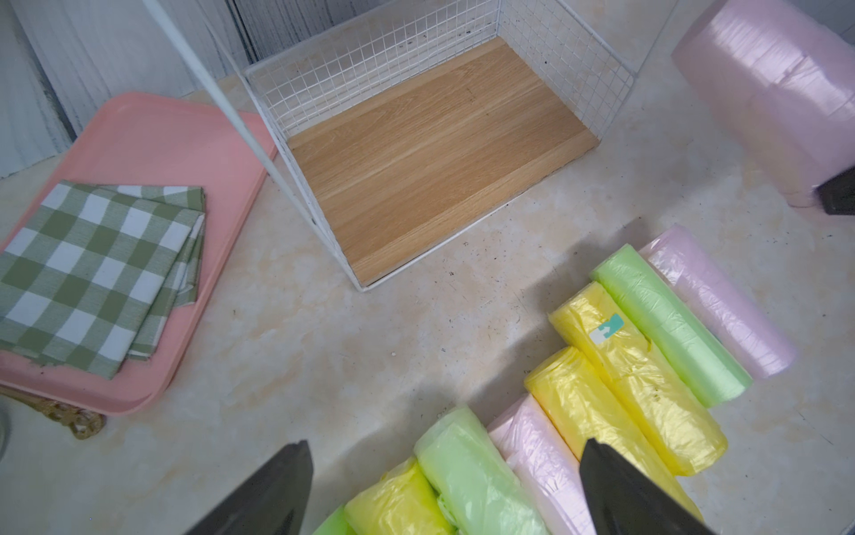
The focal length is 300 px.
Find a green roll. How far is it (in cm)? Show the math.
Location: (708, 368)
Opposite edges: (654, 343), (690, 311)
Size in the image = sqrt((690 - 654)^2 + (343 - 311)^2) = 48 px
Actual size ≈ 3.6 cm
Depth = focal length * actual size / size in the image = 300 * 3.6 / 48 = 22.5 cm
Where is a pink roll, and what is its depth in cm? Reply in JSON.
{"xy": [722, 307], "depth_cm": 23.9}
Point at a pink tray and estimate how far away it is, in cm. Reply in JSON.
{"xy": [152, 140], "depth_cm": 33.6}
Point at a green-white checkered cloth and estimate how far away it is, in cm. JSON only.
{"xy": [87, 261], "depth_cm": 27.9}
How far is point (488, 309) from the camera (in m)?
0.279
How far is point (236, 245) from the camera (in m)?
0.301
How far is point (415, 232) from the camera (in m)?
0.291
